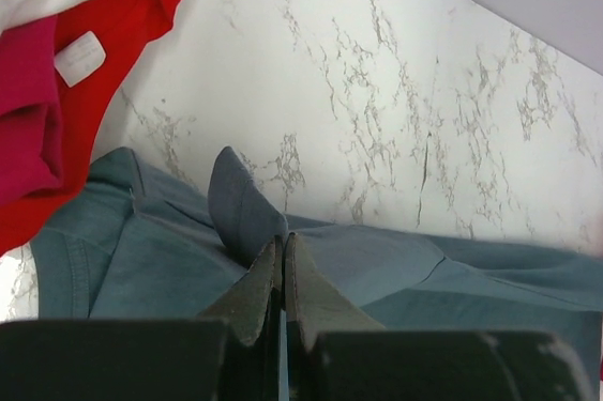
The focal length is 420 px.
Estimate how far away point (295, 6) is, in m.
0.380
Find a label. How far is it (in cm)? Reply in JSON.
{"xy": [84, 55], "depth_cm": 20.9}
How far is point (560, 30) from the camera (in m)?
0.505
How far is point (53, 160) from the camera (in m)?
0.181
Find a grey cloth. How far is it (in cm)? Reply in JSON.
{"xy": [134, 249], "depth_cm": 30.4}
